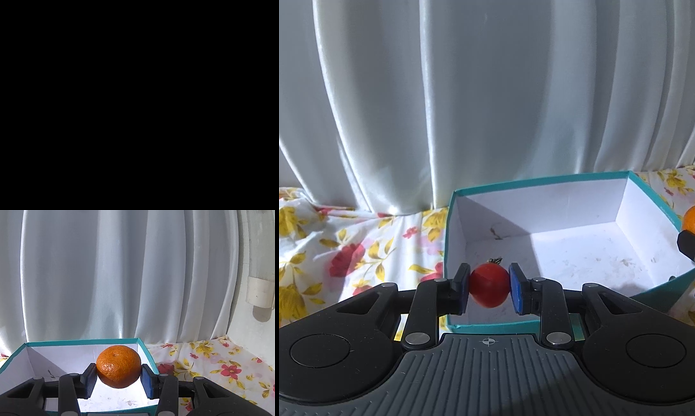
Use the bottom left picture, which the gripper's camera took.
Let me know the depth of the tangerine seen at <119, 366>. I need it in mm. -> Approximately 120 millimetres.
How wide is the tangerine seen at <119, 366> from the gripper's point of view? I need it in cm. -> Looks like 4 centimetres.
